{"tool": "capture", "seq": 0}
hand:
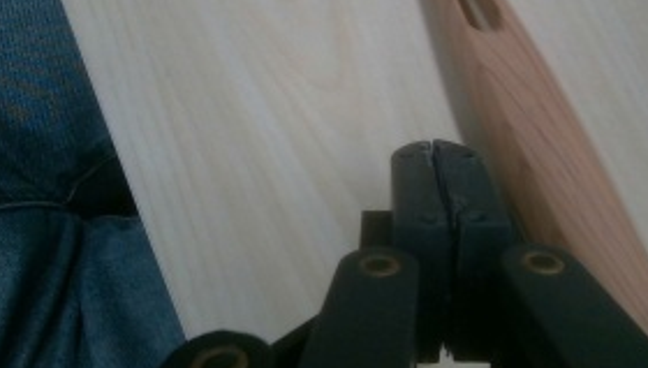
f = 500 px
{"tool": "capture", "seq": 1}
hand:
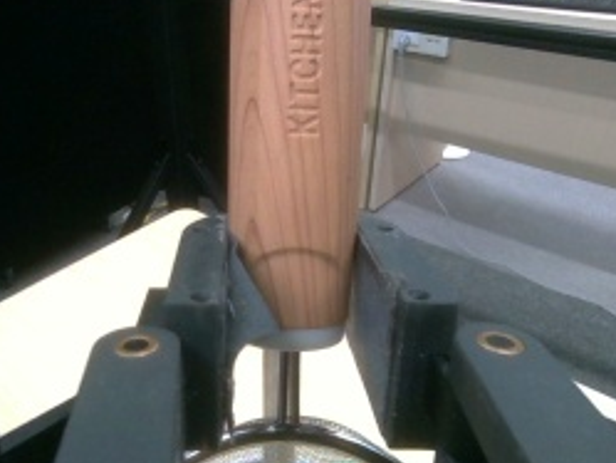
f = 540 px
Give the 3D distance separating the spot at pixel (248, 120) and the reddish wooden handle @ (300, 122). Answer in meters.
~0.009 m
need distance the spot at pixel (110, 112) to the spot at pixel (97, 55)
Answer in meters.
~0.153 m
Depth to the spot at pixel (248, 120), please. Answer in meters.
~0.093 m
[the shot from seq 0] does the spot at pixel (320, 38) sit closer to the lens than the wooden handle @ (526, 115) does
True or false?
false
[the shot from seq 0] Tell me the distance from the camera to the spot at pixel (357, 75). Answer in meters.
~0.143 m
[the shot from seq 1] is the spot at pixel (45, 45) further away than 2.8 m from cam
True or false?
false
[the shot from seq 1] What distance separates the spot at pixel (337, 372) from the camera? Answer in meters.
~0.499 m
